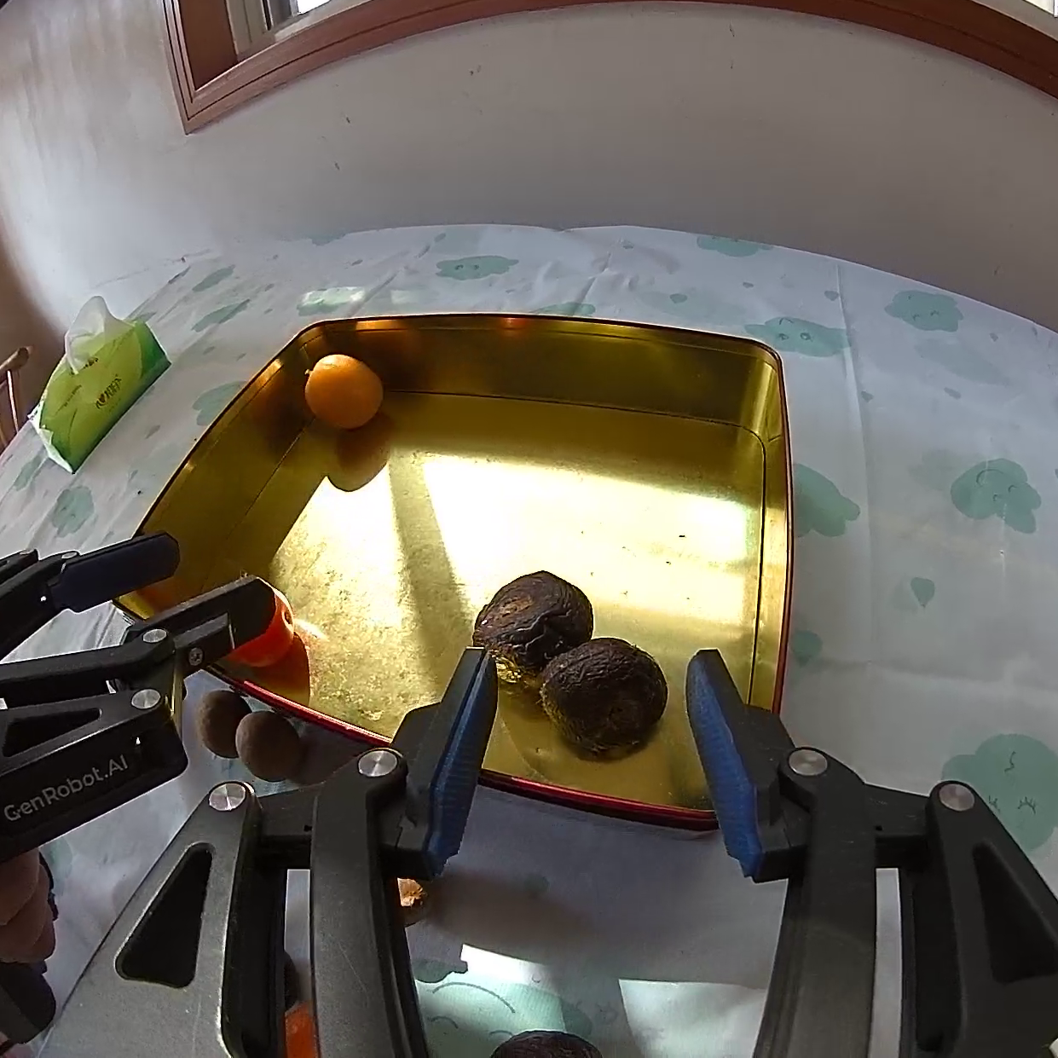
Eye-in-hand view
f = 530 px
Query: Going by the photo, to move the dark wrinkled fruit seen at (604, 690) to where the orange seen at (344, 394) is, would you go right or left?
Result: left
Query: Going by the image alone, is the dark wrinkled fruit seen at (604, 690) on the right or the left of the red tomato seen at (263, 651)?
Result: right
Query: Taking the gold tin tray seen at (619, 459) as reference, does the red tomato seen at (263, 651) lie to the right or left of it in the picture?
Result: left
Query: Hey, can you tell me whether the red tomato seen at (263, 651) is closer to the camera or farther from it than the orange seen at (344, 394)?
Result: closer
Query: Does the dark wrinkled fruit seen at (604, 690) measure under 0.07 m across? (Y/N)
Result: Y
